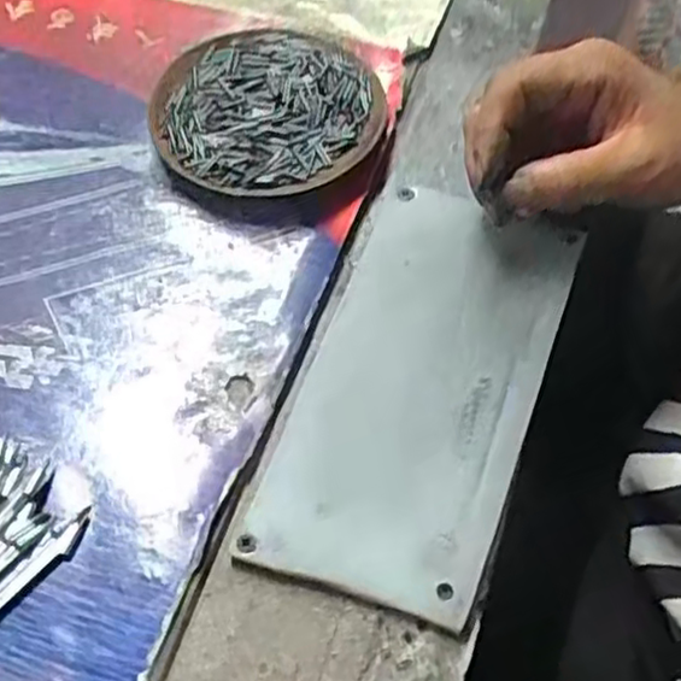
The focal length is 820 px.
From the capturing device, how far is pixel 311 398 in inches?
13.87

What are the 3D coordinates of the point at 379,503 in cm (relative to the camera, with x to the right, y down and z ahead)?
(1.5, 6.5, 32.6)

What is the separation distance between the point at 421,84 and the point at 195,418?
0.234m

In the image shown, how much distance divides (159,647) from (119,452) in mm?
83

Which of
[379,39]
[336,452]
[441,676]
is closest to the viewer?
[441,676]

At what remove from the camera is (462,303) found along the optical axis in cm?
38.1

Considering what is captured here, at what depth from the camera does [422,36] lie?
0.478 m

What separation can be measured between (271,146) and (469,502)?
20.6cm

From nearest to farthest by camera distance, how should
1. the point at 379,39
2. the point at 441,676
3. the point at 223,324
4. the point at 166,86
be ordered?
the point at 441,676 → the point at 223,324 → the point at 166,86 → the point at 379,39

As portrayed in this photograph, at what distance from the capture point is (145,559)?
313 mm

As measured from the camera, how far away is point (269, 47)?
46.2cm

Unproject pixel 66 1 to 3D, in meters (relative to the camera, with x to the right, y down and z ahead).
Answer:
(-0.161, -0.199, 0.487)

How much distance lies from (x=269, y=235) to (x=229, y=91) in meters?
0.096

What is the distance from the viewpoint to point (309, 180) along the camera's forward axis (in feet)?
1.341

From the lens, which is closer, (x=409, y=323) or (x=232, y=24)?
(x=409, y=323)

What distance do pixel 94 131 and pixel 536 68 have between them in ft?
0.728

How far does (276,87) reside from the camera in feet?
1.465

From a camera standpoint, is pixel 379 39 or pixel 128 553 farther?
pixel 379 39

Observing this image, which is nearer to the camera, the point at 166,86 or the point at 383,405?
the point at 383,405

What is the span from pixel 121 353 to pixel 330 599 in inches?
5.55

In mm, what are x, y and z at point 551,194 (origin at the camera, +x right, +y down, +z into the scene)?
(88, -61, 359)

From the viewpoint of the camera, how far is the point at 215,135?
1.376ft

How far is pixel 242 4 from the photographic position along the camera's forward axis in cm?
49.7
